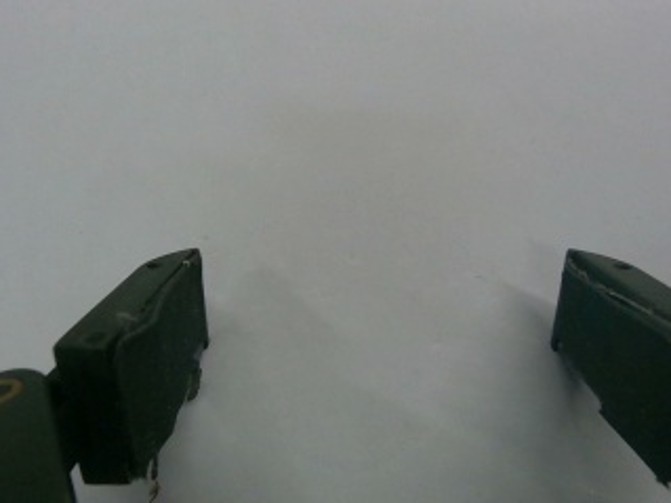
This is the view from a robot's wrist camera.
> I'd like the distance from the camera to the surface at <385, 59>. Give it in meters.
0.148 meters
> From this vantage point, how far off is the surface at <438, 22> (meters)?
0.159 meters
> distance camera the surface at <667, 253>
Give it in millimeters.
121 millimeters
